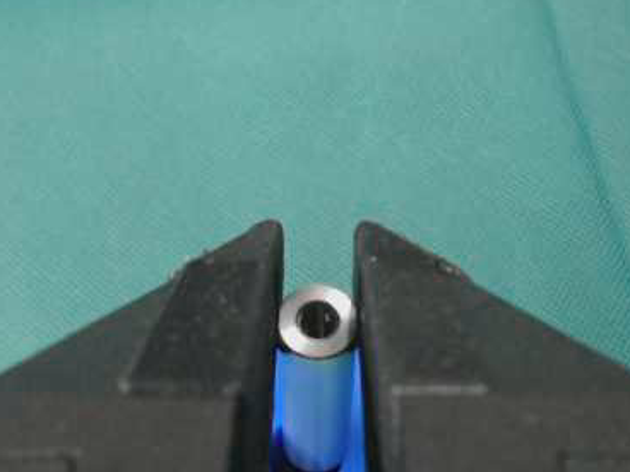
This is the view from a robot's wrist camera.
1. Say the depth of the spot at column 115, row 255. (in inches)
10.6 in or so.
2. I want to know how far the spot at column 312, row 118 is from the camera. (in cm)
About 28.6 cm.
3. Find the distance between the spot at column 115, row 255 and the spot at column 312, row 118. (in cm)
It comes to 6.2 cm.
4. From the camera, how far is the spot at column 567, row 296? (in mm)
261 mm or so.
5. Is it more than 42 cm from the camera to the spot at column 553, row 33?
No.
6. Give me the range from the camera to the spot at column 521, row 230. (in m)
The spot at column 521, row 230 sits about 0.270 m away.
